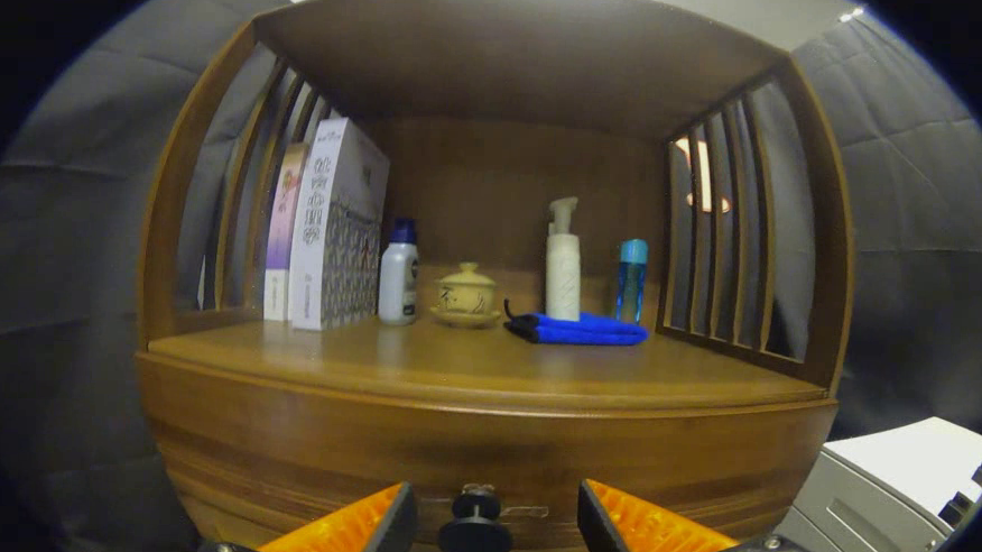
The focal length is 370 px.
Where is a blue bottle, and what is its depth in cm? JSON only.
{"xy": [630, 279], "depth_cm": 43.7}
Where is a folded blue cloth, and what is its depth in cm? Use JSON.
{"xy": [580, 330], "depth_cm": 36.6}
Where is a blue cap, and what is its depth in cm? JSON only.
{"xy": [406, 232], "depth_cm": 39.1}
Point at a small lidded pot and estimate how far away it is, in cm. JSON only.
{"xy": [466, 295], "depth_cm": 40.5}
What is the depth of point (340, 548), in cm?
8.8
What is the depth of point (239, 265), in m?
0.303
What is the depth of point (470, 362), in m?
0.254
